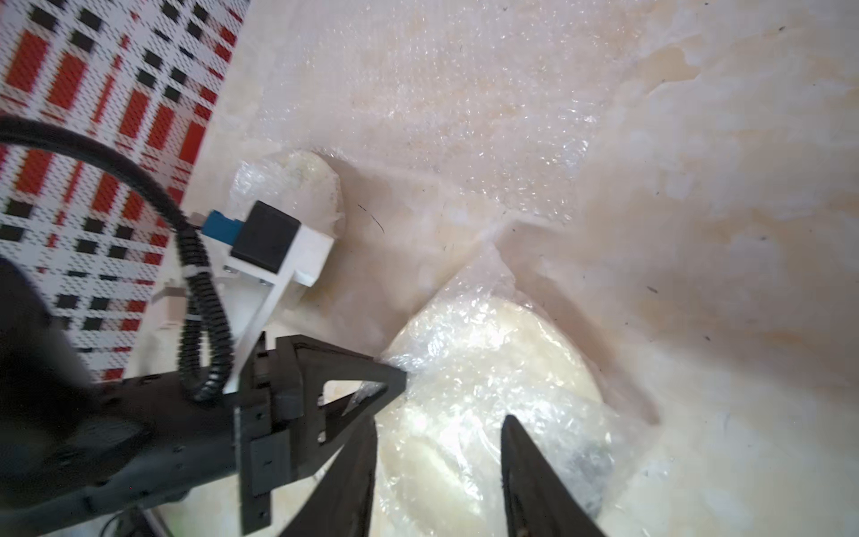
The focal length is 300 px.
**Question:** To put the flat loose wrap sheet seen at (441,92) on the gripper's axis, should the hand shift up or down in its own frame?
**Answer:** up

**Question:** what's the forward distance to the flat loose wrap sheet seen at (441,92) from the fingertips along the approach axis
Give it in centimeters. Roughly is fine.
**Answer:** 27 cm

